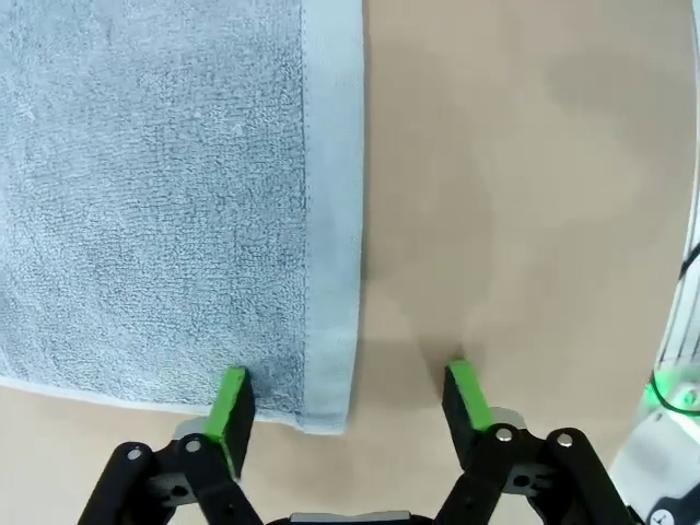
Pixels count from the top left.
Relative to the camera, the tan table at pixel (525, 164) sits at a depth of 120 mm.
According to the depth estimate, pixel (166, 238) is 128 mm from the camera.
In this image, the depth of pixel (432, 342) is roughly 142 mm.
